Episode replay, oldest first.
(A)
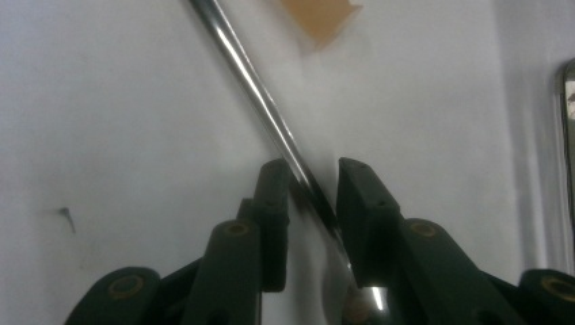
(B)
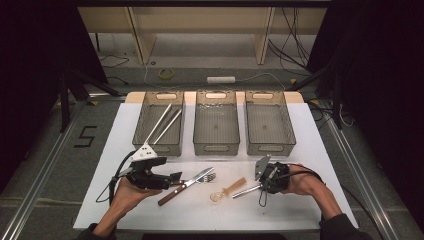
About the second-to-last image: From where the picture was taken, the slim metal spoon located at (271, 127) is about 11.1 centimeters away.
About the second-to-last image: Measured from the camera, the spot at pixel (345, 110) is 11.5 centimeters away.
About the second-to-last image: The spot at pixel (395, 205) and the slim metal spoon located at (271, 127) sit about 5.6 centimeters from each other.
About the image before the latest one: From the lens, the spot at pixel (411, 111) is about 11.8 centimeters away.
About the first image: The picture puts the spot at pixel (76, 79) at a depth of 10.1 centimeters.
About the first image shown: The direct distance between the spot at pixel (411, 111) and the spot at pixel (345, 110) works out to 2.8 centimeters.
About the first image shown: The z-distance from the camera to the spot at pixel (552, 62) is 12.6 centimeters.
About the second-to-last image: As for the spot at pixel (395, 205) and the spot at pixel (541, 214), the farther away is the spot at pixel (541, 214).
